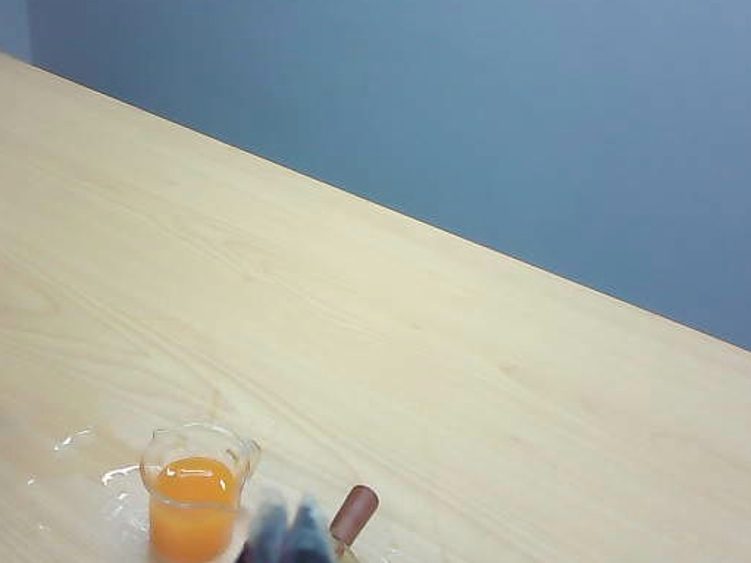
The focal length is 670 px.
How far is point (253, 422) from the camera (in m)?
0.490
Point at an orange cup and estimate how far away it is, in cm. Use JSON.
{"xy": [196, 494], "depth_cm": 38.2}
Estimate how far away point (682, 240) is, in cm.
124.1
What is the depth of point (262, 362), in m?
0.544
